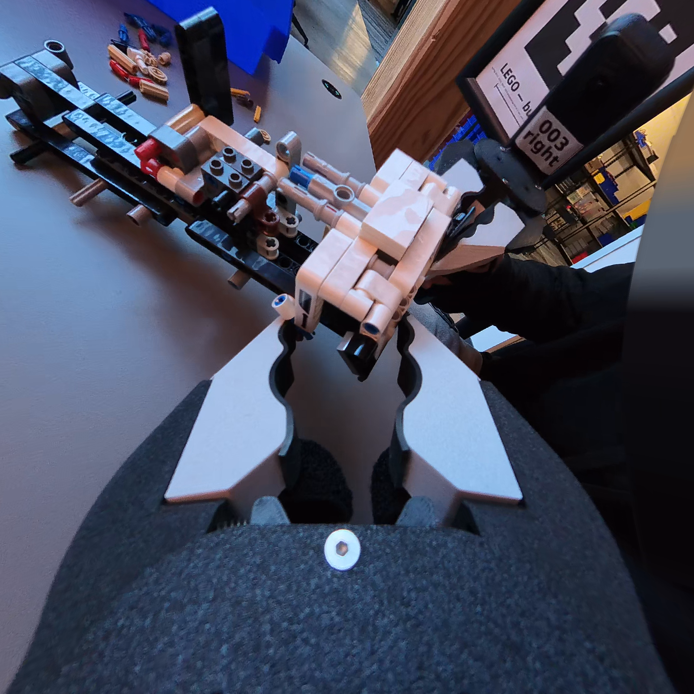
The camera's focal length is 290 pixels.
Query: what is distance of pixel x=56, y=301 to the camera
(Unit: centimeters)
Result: About 12.1 centimeters.
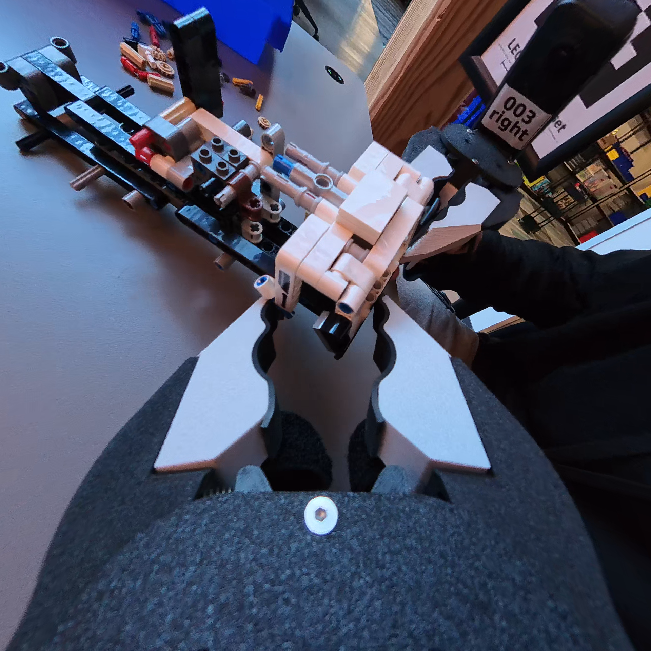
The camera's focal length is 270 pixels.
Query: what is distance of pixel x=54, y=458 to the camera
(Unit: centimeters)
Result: About 10.0 centimeters.
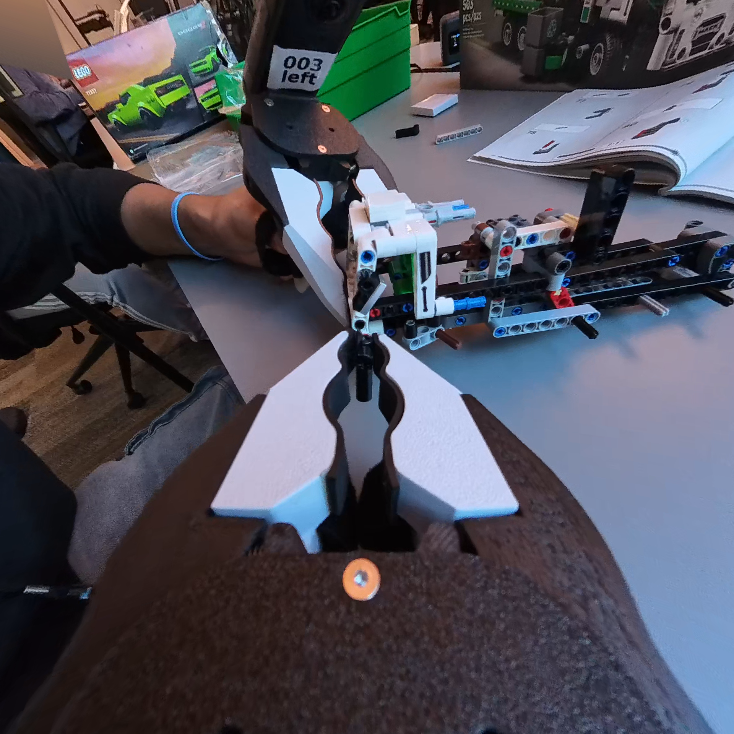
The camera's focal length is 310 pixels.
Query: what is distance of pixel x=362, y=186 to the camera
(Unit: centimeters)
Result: About 20.2 centimeters.
